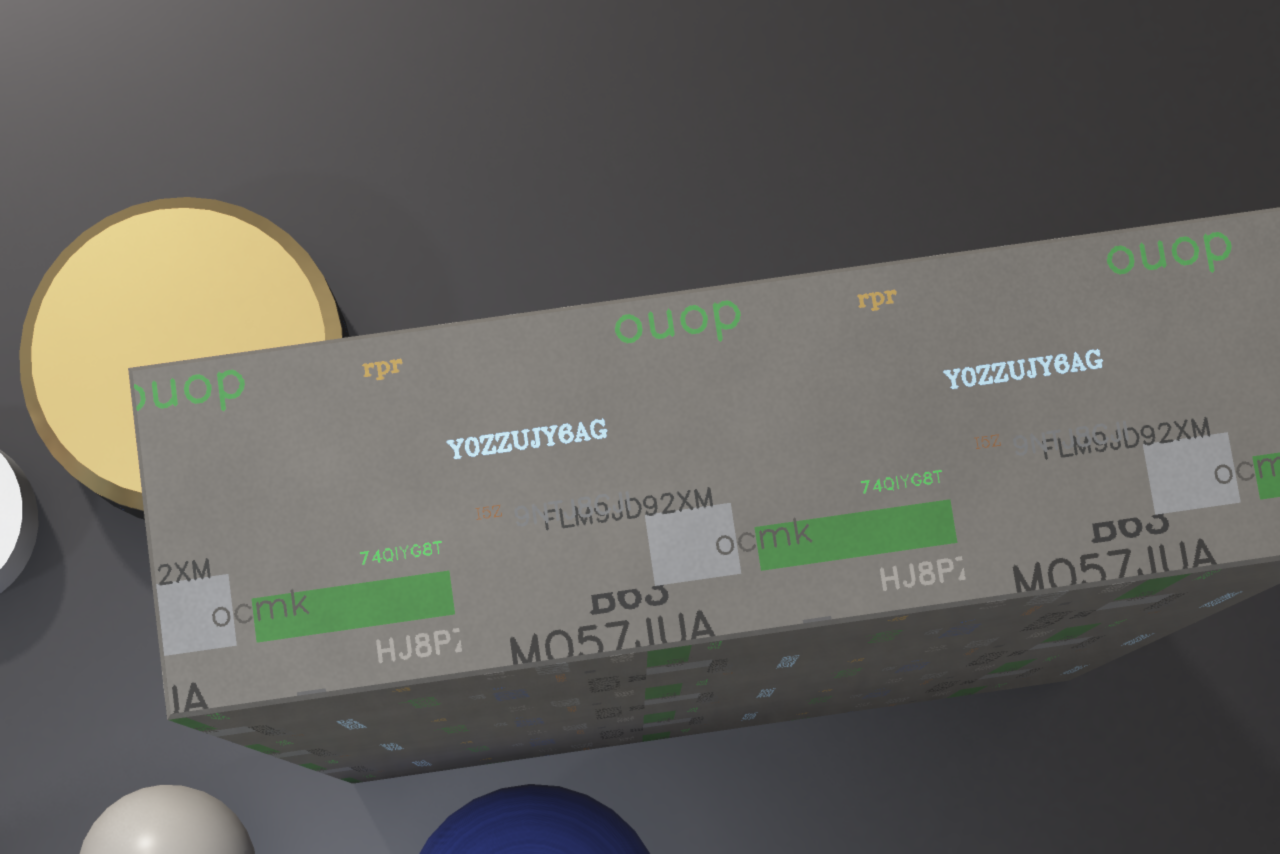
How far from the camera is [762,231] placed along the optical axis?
722 mm

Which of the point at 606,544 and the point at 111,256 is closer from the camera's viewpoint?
the point at 606,544

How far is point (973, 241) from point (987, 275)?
0.964ft

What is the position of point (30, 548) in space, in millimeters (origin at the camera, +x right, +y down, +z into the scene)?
(-165, 33, 703)

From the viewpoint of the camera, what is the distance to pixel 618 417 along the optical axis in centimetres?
42.7

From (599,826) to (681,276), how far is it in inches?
6.36

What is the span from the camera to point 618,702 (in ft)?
1.742

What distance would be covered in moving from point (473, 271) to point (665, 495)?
30.4 cm

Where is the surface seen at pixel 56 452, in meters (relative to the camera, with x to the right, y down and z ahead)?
(-0.152, 0.007, 0.678)

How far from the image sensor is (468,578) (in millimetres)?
422

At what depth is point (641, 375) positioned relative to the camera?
42.8 centimetres

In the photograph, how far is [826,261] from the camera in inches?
28.36

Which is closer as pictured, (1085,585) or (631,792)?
(1085,585)

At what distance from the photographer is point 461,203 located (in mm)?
723

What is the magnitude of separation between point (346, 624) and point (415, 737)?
13.1 centimetres

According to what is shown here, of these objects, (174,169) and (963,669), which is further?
(174,169)

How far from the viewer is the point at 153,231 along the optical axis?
0.685m
